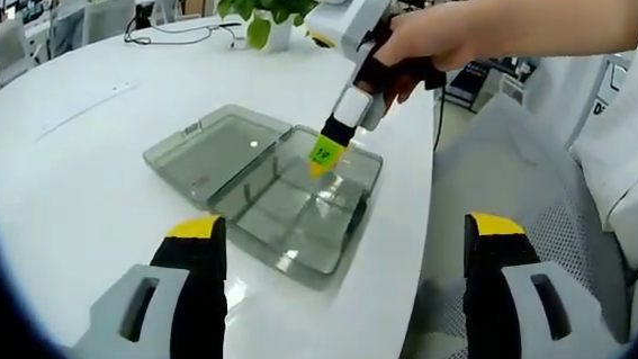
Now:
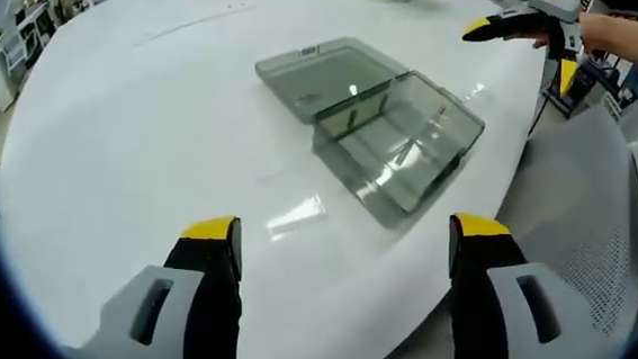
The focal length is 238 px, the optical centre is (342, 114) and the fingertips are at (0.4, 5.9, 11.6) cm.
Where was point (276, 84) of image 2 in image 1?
[167, 173]
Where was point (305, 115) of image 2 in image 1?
[201, 200]
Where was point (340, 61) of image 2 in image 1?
[224, 132]
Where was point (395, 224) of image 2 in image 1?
[324, 284]
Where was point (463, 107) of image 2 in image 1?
[355, 147]
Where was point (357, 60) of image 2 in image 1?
[240, 127]
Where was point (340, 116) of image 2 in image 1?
[235, 193]
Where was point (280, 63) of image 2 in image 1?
[167, 148]
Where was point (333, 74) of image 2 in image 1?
[220, 148]
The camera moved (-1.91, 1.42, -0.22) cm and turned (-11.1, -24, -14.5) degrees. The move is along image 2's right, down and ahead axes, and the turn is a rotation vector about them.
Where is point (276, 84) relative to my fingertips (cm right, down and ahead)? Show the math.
In image 1: (167, 173)
Lens distortion: too large to triangulate
Estimated depth ≈ 25.2 cm
Right of the camera ≈ -7.3 cm
Down from the camera ≈ -3.2 cm
Offset = (right, down, depth) - fingertips = (-7.3, -3.2, 25.2) - (0.4, 5.9, 11.6) = (-7.7, -9.1, 13.6) cm
Between the fingers? no
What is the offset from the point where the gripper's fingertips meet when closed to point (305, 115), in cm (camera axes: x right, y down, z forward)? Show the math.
In image 1: (201, 200)
Lens distortion: too large to triangulate
Estimated depth ≈ 21.5 cm
Right of the camera = (x - centre x) × depth / focal length = (305 - 342) × 21.5 / 238 = -3.3 cm
Down from the camera = (y - centre y) × depth / focal length = (115 - 114) × 21.5 / 238 = 0.1 cm
Offset = (right, down, depth) - fingertips = (-3.3, 0.1, 21.5) - (0.4, 5.9, 11.6) = (-3.7, -5.8, 9.9) cm
Between the fingers? no
